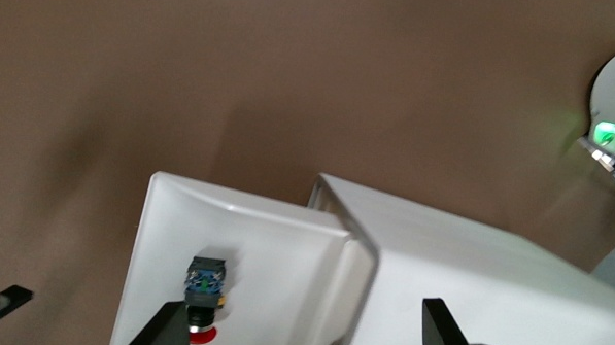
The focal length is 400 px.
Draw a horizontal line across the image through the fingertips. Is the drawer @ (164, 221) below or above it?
The drawer @ (164, 221) appears above the fingertips in the image.
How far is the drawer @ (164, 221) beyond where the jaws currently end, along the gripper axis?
Along where the gripper points, the separation between its tips and the drawer @ (164, 221) is 213 millimeters.
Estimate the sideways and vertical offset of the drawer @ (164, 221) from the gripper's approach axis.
To center the drawer @ (164, 221) on the tool axis, the gripper moves 146 millimeters left and 22 millimeters down.
